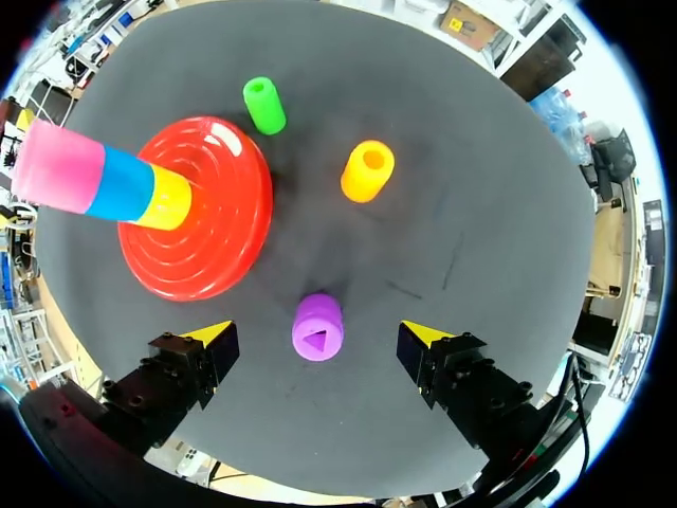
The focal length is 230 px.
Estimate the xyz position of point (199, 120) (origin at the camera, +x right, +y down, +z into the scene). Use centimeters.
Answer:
(-11.4, -11.5, 15.5)

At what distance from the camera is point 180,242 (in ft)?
0.505

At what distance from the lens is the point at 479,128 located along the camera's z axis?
176mm

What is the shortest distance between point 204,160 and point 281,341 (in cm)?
16.5

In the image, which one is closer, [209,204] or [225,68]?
[209,204]

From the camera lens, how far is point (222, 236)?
0.156 m

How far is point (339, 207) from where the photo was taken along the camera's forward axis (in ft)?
0.583

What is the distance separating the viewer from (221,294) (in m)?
0.177

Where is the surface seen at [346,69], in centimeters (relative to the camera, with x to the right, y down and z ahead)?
(2.2, -18.4, 17.7)

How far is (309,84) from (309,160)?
0.288ft

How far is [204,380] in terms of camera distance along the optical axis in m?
0.067

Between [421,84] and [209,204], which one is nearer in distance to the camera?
[209,204]

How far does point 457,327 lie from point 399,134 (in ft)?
0.616

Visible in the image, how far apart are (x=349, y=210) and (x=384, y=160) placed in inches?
2.31

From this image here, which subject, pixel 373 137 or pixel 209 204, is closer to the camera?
pixel 209 204

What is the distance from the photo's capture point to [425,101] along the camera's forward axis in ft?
0.581

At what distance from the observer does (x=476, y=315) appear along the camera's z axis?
0.578 feet
